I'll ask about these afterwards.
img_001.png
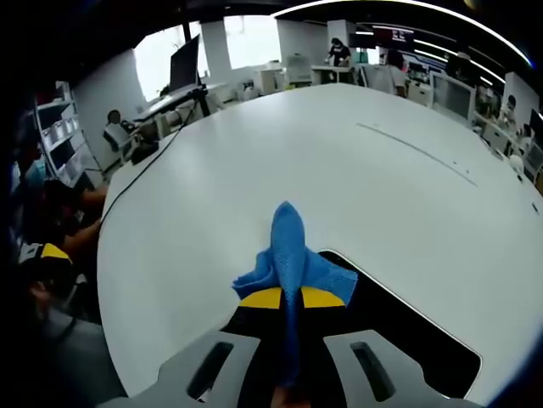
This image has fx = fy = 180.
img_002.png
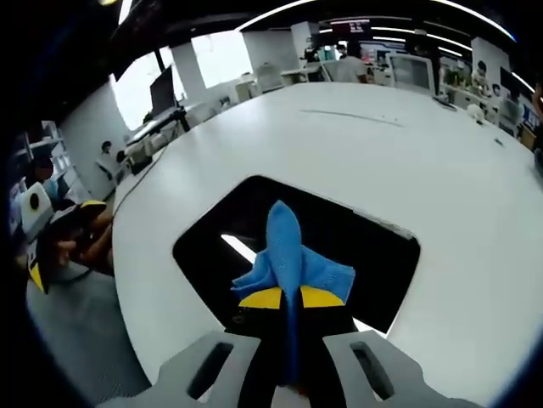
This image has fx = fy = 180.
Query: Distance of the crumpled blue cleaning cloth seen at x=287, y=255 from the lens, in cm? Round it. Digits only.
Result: 12
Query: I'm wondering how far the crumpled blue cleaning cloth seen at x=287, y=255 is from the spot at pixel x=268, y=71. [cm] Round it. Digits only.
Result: 388
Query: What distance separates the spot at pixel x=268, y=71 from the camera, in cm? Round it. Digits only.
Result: 284
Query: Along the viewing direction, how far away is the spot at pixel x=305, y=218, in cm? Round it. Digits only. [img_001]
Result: 18
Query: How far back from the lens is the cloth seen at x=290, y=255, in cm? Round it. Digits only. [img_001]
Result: 11
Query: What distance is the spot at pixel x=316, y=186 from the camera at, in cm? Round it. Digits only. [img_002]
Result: 22
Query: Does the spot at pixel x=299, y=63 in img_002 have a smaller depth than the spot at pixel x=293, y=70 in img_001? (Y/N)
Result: N.
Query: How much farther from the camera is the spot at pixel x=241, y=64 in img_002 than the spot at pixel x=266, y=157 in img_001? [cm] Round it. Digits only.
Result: 354
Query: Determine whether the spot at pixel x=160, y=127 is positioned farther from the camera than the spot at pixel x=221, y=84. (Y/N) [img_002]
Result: N.
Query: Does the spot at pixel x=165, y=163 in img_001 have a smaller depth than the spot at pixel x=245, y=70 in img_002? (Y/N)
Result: Y.
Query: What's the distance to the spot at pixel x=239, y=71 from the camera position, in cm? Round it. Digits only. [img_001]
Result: 361
